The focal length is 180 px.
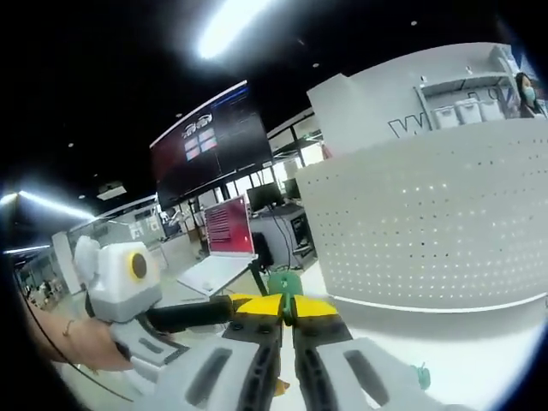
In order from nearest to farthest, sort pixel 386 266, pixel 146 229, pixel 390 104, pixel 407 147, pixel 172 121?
pixel 407 147 → pixel 386 266 → pixel 390 104 → pixel 172 121 → pixel 146 229

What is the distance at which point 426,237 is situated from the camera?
254 mm

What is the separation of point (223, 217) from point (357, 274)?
1.952ft

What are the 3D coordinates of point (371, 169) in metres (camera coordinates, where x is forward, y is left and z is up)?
(0.302, -0.157, 0.074)

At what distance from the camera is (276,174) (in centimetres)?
480.9

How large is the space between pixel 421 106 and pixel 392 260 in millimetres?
2684

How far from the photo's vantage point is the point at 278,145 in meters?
4.503

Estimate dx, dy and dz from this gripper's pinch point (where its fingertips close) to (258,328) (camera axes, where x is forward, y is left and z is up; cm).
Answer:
(-6.2, 2.3, 0.5)

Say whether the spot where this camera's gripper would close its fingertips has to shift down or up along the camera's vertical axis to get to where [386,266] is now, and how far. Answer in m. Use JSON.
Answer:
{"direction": "down", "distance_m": 0.065}

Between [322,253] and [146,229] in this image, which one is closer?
[322,253]

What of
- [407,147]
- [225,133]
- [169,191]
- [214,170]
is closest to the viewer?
[407,147]

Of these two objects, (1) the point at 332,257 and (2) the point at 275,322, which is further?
(1) the point at 332,257

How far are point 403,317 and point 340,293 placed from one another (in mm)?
194

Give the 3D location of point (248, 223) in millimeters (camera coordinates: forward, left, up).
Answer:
(679, 139, -52)

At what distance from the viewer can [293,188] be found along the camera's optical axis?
3.655 metres

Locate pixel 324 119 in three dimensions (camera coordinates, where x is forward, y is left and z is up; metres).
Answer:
(2.658, -0.645, 1.487)

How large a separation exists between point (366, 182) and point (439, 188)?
0.465ft

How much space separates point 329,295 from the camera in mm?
493

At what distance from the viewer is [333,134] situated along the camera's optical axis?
8.723ft

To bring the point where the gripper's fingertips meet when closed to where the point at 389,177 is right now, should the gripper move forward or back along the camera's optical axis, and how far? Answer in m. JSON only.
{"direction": "forward", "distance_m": 0.154}

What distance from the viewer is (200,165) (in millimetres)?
635

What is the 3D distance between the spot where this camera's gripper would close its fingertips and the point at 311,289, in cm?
48.0

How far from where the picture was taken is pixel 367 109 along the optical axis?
87.51 inches

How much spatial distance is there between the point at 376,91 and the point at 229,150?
2.642 m

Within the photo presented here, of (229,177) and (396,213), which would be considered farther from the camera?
(229,177)

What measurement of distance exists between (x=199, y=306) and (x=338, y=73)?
10.461 ft

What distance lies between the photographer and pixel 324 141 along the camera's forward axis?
109.31 inches
